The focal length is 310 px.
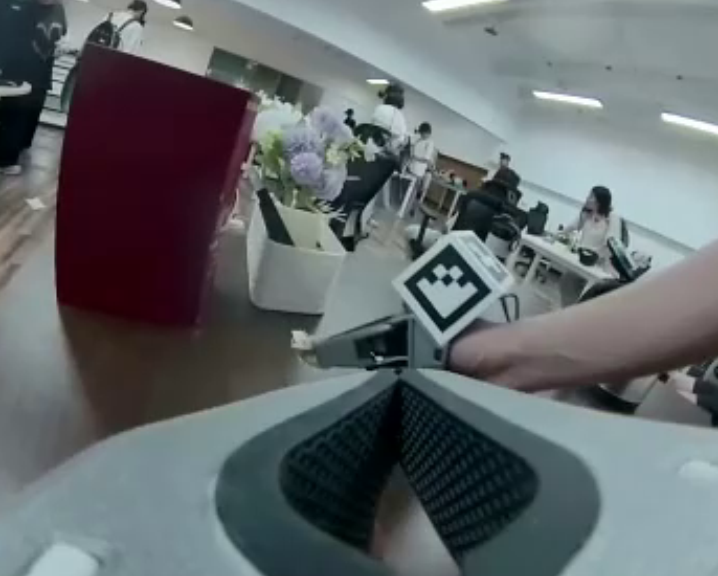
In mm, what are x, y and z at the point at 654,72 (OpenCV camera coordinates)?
(3765, -2580, 2370)

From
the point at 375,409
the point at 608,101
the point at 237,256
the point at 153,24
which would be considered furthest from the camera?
the point at 608,101

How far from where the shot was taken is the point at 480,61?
422.3 cm

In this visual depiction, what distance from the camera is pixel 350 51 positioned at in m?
3.65

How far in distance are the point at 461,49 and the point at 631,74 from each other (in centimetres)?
271.5

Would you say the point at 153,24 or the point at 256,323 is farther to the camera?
the point at 153,24

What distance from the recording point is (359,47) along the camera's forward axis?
3.65 metres

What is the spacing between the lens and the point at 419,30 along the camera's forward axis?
3.70 meters

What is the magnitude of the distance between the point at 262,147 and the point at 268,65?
16.323 feet

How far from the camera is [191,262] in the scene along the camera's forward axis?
1.090 feet

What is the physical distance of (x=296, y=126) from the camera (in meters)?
0.42

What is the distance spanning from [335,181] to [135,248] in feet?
0.89

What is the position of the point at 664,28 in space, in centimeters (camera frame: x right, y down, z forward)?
(314.3, -252.3, 163.0)

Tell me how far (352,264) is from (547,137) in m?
5.58

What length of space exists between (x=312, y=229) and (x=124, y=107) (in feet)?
1.29

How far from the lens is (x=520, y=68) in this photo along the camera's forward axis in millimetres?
4073

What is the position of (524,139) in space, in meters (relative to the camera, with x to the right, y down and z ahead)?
(2.993, -2.621, 4.791)

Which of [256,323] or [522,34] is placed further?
[522,34]

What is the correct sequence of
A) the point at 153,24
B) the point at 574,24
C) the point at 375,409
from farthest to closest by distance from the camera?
1. the point at 153,24
2. the point at 574,24
3. the point at 375,409

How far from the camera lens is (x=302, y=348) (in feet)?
1.10

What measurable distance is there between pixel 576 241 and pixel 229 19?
518.1 centimetres

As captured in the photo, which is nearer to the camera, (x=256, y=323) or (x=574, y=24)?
(x=256, y=323)

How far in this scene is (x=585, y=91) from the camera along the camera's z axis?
366.7cm
